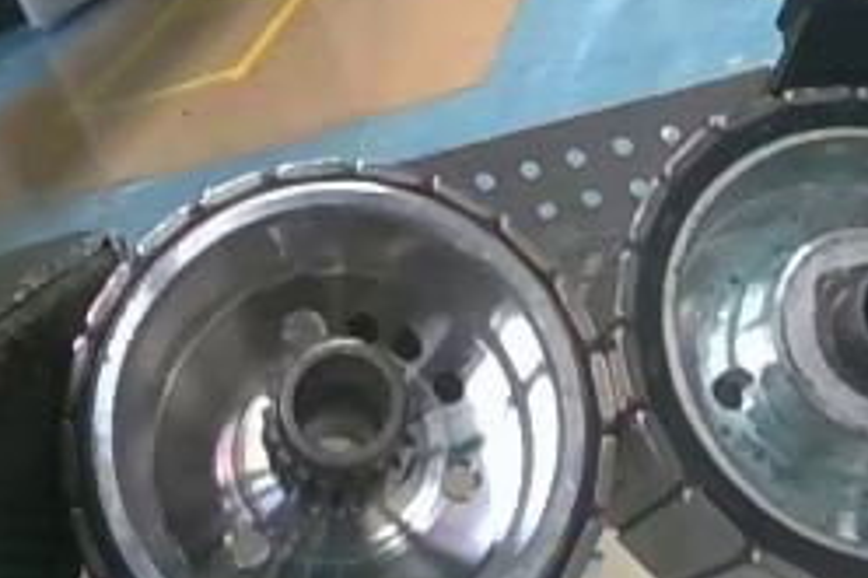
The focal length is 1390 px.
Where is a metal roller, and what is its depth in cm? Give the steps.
Location: (337, 450)
Edges: (73, 493), (588, 390)
Size in the image = √((588 - 73)² + (493 - 390)²) = 525 px
Real size ≈ 3.2 cm
Distance = focal length × real size / size in the image = 1390 × 3.2 / 525 = 8.5 cm
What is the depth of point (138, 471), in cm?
8.6
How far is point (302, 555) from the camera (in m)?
0.090
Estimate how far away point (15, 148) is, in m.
0.722
